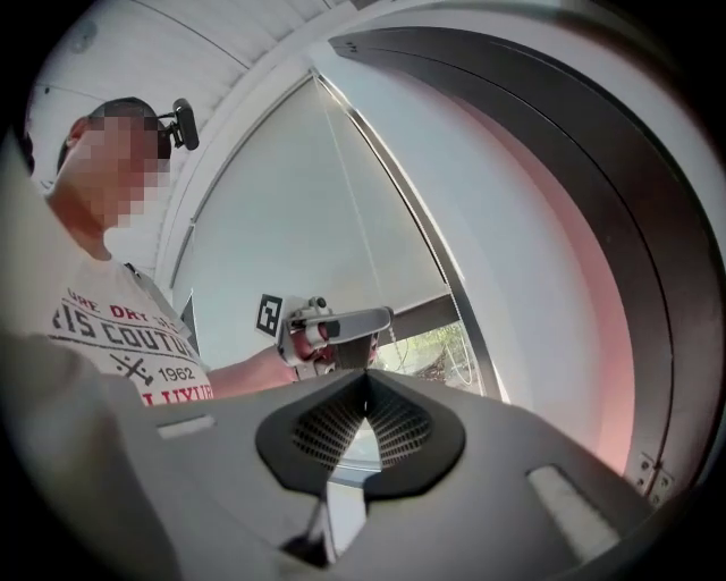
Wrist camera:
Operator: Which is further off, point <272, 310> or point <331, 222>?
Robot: point <331, 222>
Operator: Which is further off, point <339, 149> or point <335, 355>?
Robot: point <339, 149>
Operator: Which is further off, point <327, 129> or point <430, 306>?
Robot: point <327, 129>
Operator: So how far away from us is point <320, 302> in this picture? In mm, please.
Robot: 252 mm
